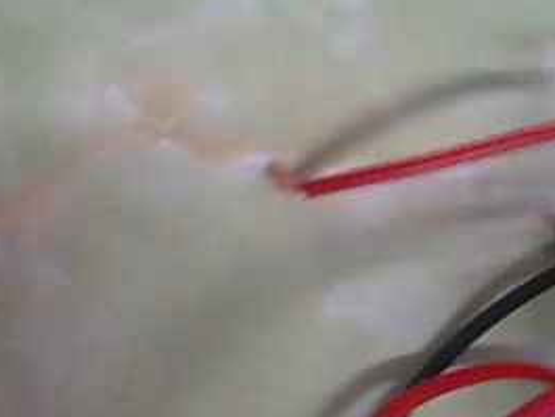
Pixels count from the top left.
Need depth of the spot at <344, 68> from the camera. Report lengths in cm. Reply in plain English. It's roughly 15.3 cm from the lens.
Checking: how far is the spot at <254, 273> from the spot at <319, 51>? Report lengths in cm. Reply in plain English. 4.2 cm or so.
Does the camera see the spot at <361, 327> from a shorter distance than the spot at <543, 296>? Yes.
Does the spot at <151, 195> sit beyond the 8.3 cm mark from the camera? Yes.
Estimate the true distance between the spot at <361, 327> and the spot at <151, 195>. Report lengths in cm. Reply in plain English. That's roughly 4.4 cm.
Along the viewing direction, how far away is the spot at <254, 273>? Report lengths in cm. Reply in plain English. Around 13.8 cm.
